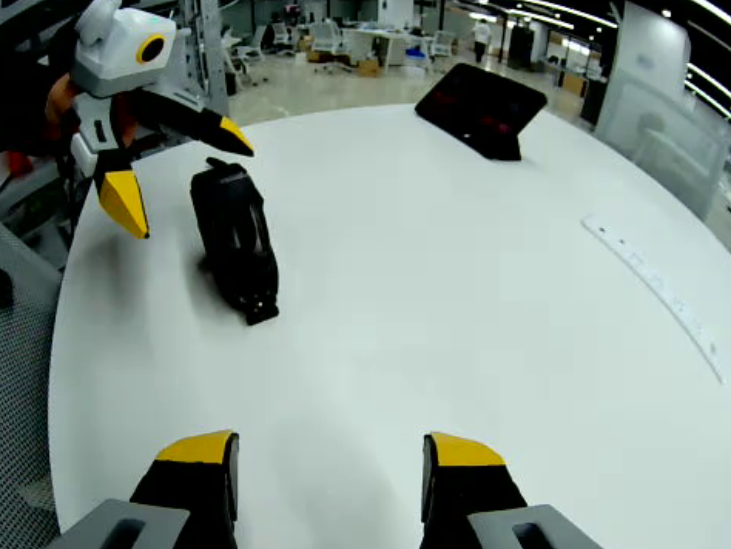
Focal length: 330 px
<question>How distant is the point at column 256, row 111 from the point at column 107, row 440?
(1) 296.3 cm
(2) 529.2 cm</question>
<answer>(1)</answer>
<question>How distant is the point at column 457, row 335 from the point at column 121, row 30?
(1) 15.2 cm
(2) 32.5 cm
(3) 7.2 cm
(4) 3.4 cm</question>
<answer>(2)</answer>
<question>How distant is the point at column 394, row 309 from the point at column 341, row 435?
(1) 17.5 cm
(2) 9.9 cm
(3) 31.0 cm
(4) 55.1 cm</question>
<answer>(2)</answer>
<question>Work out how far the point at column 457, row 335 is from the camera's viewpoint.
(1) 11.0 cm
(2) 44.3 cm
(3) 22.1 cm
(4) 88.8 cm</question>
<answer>(3)</answer>
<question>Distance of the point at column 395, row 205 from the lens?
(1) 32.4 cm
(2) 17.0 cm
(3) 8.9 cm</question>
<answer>(1)</answer>
